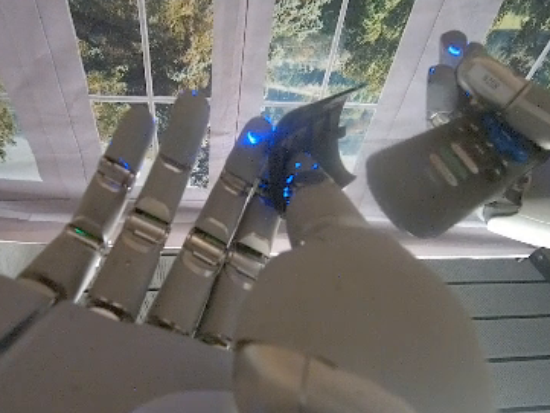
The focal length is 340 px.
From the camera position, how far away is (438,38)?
68.3 centimetres

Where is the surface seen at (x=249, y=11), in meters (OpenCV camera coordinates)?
(-0.048, -0.290, 0.586)

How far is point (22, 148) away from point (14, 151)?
2.0 cm

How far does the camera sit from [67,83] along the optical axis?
587 mm

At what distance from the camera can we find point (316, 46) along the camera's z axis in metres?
0.645

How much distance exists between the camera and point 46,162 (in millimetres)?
673

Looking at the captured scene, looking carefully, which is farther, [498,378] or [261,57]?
[498,378]

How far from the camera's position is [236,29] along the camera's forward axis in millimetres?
599

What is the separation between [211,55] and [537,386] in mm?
1873

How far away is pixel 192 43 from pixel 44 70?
0.266 m

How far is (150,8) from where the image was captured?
55.0cm

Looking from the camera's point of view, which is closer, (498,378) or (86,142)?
(86,142)

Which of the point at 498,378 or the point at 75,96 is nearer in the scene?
the point at 75,96

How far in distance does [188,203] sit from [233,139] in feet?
0.626

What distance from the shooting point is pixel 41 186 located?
0.709 m

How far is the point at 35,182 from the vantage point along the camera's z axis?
2.293 feet

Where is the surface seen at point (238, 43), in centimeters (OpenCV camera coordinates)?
(-6.8, -25.7, 61.3)

